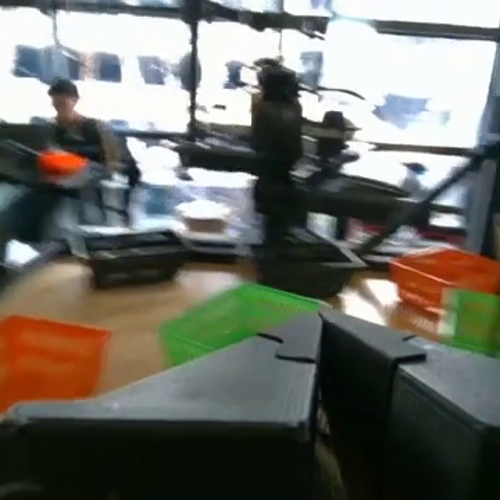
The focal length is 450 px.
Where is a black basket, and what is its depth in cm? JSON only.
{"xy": [129, 257], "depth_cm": 67.7}
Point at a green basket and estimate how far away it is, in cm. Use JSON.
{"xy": [253, 306], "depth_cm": 53.4}
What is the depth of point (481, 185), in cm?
84.0
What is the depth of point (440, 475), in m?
0.047
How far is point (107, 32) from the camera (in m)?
1.906
